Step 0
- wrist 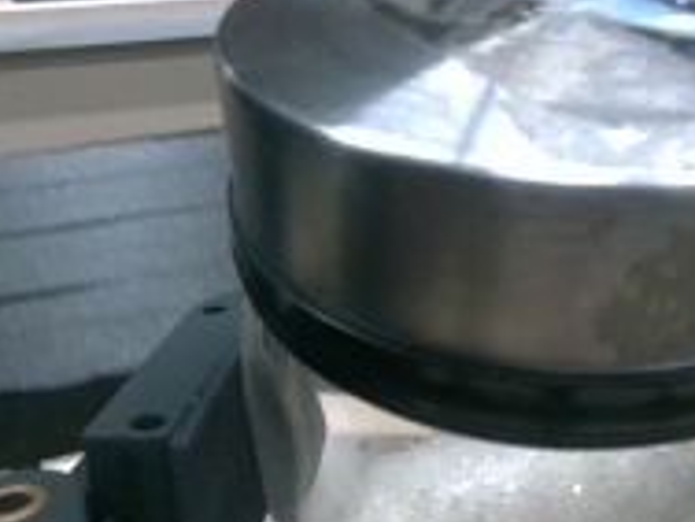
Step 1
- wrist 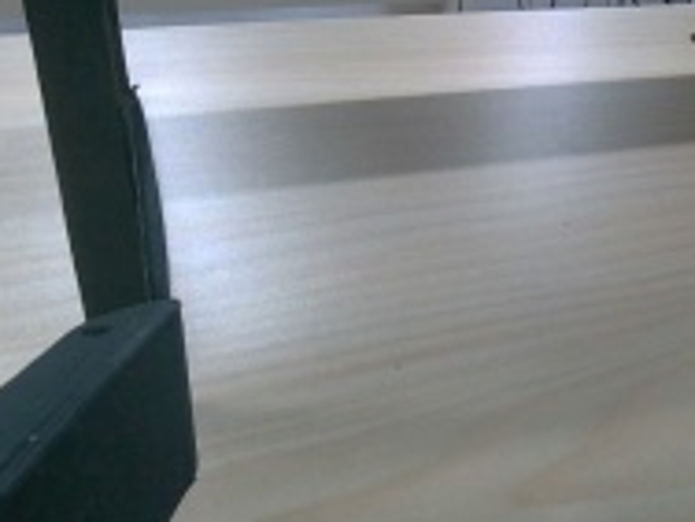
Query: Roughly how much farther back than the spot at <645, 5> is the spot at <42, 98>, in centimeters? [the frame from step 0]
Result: 130.0 centimetres
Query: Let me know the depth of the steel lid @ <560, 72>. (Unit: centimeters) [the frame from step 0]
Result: 6.0 centimetres
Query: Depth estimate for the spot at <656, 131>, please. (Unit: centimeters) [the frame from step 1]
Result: 40.5 centimetres
